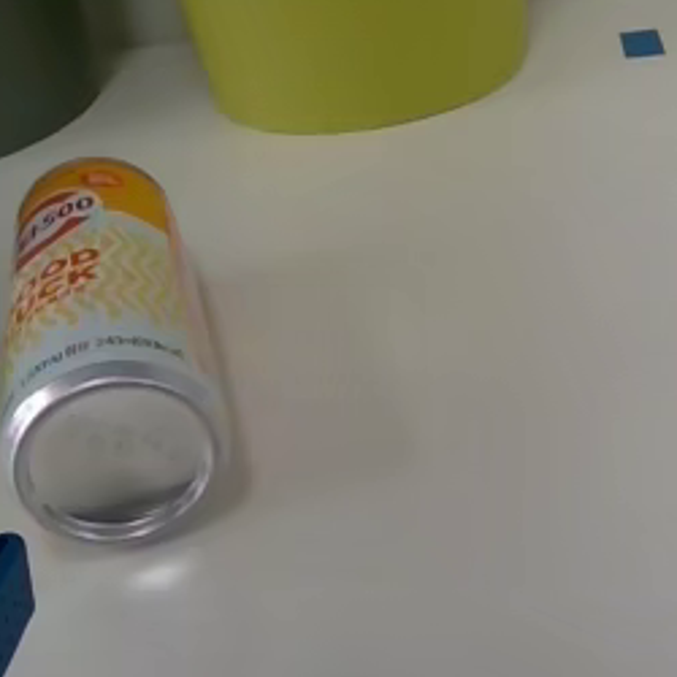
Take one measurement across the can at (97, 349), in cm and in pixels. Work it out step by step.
True size ≈ 4.9 cm
Edge pixels: (6, 349), (212, 349)
Apparent size = 212 - 6 = 206 px
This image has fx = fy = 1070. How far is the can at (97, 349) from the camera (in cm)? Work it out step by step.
Depth = focal length · true size / apparent size = 1070 · 4.9 / 206 = 25.5 cm
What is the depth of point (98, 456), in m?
0.24
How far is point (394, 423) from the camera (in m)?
0.29
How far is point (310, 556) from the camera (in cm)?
25.0
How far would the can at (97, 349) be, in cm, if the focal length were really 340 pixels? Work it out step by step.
Depth = focal length · true size / apparent size = 340 · 4.9 / 206 = 8.1 cm
